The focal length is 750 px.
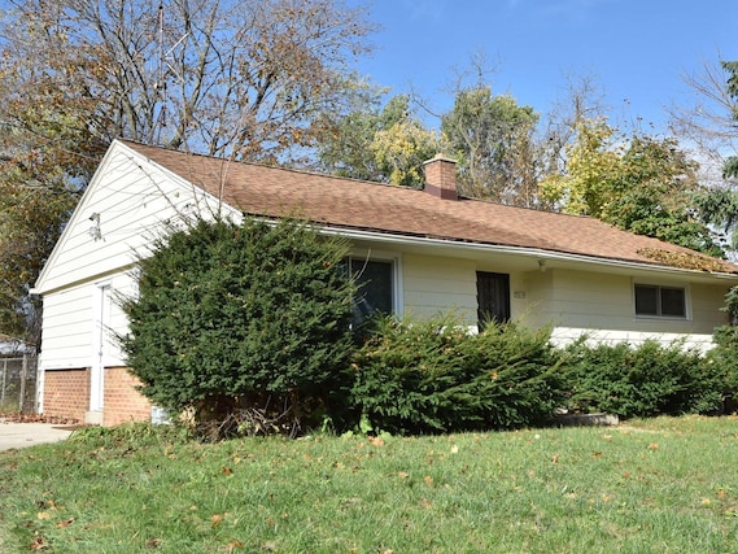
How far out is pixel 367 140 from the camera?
37.4 meters

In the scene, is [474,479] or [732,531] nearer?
[732,531]

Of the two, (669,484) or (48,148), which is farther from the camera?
(48,148)

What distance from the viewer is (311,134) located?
85.2ft

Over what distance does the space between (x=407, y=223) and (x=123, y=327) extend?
4.91 m

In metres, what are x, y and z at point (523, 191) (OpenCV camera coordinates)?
(7.03, -3.90, 34.01)

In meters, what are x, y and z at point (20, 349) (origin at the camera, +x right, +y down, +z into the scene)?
(-12.15, 2.53, 26.33)

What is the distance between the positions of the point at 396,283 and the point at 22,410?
1046cm

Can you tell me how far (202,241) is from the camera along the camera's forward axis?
9167 millimetres

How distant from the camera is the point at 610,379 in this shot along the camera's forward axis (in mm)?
12637

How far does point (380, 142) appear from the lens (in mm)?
35933

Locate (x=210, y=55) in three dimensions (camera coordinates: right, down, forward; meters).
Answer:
(-5.36, -7.51, 25.48)

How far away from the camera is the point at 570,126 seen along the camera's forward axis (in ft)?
111

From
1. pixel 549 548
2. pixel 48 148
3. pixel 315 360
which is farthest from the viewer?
pixel 48 148

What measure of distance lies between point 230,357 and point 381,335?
2.32 m

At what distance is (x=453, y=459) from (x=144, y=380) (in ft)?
13.9

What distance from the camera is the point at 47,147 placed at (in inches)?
890

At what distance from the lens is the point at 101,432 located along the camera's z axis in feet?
30.4

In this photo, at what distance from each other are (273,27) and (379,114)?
15579mm

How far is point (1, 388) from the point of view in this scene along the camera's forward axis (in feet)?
62.6

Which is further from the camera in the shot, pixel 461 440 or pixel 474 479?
pixel 461 440

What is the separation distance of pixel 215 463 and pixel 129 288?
621 centimetres

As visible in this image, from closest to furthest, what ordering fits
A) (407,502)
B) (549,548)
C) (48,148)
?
(549,548) < (407,502) < (48,148)
